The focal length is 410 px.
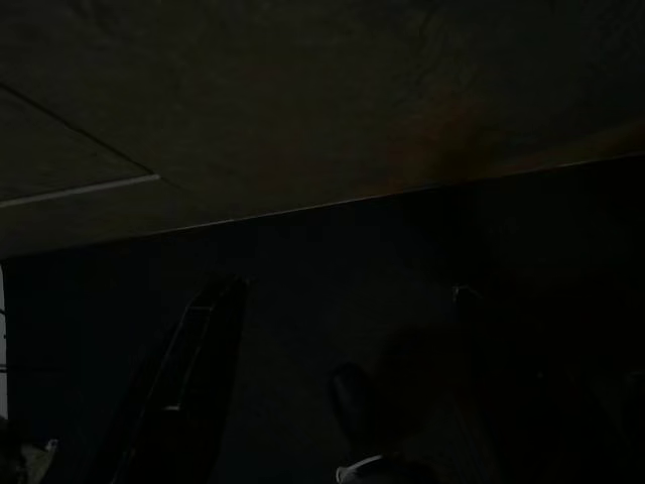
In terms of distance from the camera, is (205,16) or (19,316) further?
(19,316)

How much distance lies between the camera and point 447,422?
2.032 ft

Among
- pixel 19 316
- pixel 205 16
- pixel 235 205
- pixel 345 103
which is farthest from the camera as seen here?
pixel 19 316

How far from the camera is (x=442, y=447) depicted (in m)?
0.614

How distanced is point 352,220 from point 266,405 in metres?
0.340

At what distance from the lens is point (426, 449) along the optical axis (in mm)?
619

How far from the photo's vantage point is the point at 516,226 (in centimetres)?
66.4

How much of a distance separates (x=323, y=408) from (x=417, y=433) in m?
0.152

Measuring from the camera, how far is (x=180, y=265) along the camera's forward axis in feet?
2.405

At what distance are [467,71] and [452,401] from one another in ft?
1.663

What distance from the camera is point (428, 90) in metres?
0.333

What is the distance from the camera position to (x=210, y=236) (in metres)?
0.731

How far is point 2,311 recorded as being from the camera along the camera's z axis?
0.781m

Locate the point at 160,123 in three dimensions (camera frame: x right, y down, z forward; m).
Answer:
(-0.137, -0.097, 0.339)

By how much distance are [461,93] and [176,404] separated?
1.131 feet

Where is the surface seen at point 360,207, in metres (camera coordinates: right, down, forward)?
(0.059, -0.056, 0.701)

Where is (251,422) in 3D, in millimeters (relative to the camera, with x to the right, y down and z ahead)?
(-122, 299, 668)

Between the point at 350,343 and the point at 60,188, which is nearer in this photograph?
the point at 60,188

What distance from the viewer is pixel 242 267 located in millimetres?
716

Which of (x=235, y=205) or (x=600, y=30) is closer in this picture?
(x=600, y=30)

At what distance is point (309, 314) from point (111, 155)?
0.405 meters

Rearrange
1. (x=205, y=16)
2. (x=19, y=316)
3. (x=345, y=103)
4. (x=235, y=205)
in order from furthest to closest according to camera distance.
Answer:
(x=19, y=316) → (x=235, y=205) → (x=345, y=103) → (x=205, y=16)

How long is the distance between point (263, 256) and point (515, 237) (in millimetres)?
420
